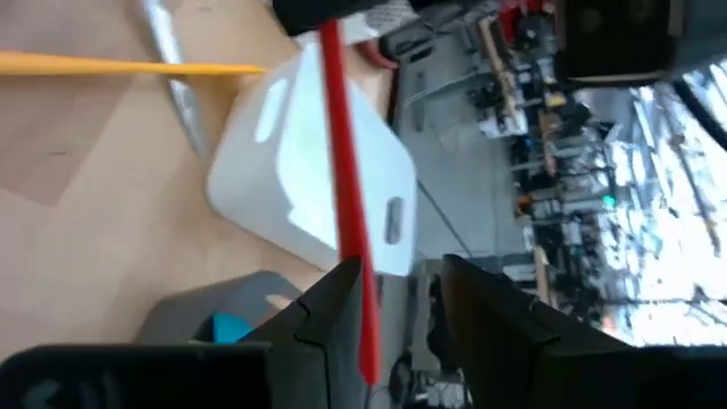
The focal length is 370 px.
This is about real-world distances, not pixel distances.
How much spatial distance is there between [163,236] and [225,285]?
0.213 feet

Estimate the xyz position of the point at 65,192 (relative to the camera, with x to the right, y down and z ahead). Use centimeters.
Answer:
(-16.3, -0.9, 19.8)

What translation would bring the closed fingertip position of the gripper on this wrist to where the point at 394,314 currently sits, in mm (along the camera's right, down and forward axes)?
(186, 675, 2335)

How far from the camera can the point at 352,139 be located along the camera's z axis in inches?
4.28

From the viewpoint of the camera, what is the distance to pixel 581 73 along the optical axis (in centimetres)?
14.8

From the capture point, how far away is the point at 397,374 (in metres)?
2.322

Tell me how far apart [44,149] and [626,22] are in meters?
0.272

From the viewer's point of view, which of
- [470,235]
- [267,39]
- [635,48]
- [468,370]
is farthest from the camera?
[470,235]

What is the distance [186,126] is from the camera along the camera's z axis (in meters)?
0.268

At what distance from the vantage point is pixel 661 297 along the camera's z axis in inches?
121.29

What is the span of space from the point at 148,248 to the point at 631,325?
386.7 cm

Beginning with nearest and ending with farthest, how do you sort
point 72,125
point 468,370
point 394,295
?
point 468,370
point 72,125
point 394,295

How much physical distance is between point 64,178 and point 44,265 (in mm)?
47

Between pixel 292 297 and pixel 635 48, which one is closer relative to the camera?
pixel 635 48

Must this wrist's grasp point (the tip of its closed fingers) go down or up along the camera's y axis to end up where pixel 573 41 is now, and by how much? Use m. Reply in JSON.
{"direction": "up", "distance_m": 0.086}

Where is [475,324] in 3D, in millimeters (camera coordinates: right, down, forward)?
(24, 25, 80)

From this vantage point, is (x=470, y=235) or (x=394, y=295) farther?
(x=470, y=235)

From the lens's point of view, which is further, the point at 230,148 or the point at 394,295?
the point at 394,295

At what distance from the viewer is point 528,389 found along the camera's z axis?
0.060 metres

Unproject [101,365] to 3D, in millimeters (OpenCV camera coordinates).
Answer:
(-26, 15, 35)

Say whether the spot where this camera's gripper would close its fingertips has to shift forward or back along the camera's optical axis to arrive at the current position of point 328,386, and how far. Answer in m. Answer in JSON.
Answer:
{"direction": "back", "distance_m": 0.050}

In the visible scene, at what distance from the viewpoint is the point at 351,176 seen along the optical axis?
0.109 meters

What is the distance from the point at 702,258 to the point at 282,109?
4.056 meters

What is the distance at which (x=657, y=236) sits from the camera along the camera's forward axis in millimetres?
3273

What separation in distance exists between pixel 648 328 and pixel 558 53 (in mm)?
3839

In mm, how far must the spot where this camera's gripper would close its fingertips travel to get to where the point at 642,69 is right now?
114

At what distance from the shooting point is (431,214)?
10.448 ft
